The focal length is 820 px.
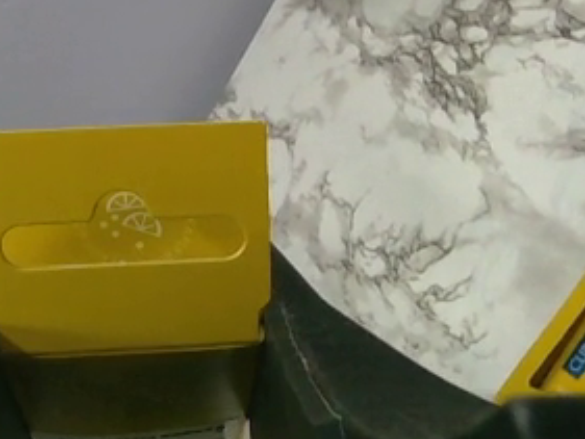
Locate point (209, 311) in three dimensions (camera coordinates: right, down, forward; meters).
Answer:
(-0.012, 0.013, 0.114)

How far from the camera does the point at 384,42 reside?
22.24 inches

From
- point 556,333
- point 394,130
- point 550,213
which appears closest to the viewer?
point 556,333

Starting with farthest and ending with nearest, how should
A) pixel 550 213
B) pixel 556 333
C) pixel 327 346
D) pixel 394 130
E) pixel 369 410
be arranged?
pixel 394 130 > pixel 550 213 > pixel 556 333 > pixel 327 346 > pixel 369 410

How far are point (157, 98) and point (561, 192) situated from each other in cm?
48.3

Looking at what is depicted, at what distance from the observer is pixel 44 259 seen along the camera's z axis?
11.0 centimetres

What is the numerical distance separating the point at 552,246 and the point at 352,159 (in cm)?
18.3

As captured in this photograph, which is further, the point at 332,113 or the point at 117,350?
the point at 332,113

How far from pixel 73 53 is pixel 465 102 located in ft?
1.36

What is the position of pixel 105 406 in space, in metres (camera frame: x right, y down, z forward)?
(-0.029, 0.029, 0.127)

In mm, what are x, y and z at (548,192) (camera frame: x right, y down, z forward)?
(115, -13, 392)

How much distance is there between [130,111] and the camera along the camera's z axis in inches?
30.68

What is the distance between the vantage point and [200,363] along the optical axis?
0.389 ft

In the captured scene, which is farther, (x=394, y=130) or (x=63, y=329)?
(x=394, y=130)

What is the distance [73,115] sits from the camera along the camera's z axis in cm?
76.1

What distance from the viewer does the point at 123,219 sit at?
11.1cm

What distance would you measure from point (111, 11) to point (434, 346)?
0.48m

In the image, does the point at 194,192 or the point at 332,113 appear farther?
the point at 332,113

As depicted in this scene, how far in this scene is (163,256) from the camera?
113 millimetres

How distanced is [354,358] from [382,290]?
1.217ft

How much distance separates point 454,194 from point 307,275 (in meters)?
0.12

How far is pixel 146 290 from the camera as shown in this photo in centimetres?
11.1

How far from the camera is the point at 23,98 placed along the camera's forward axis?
738 mm
